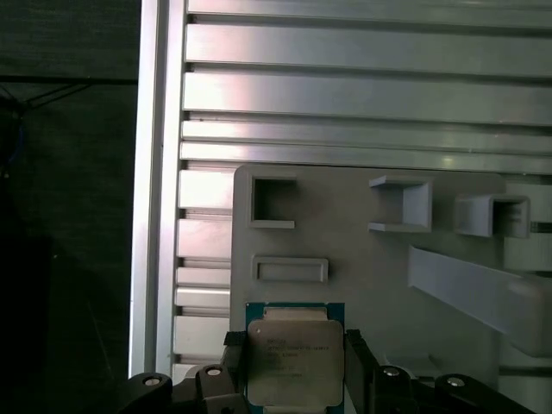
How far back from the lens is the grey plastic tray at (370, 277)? 27.2 cm
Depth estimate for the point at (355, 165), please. 27.9 cm
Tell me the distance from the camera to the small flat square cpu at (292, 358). 15.1 cm
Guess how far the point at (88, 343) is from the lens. 112.0 cm
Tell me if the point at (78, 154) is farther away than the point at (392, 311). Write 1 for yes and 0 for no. 1
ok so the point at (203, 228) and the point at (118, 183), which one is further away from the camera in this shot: the point at (118, 183)
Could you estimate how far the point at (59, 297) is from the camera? 112.0 cm
